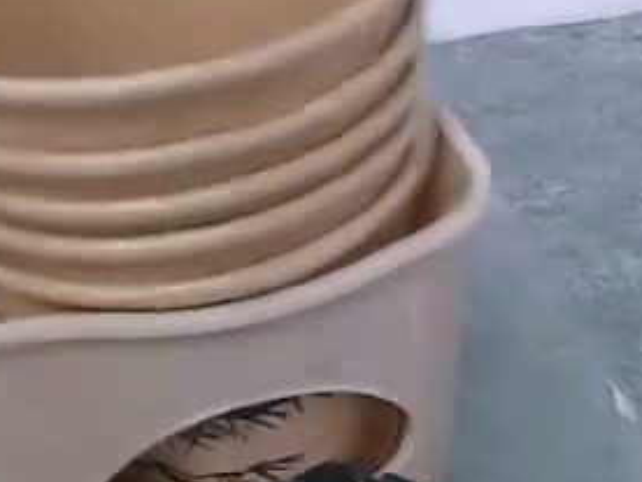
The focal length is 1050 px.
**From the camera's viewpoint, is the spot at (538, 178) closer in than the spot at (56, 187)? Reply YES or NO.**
NO

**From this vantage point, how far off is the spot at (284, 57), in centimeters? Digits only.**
12.5

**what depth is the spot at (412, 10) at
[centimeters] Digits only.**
14.4

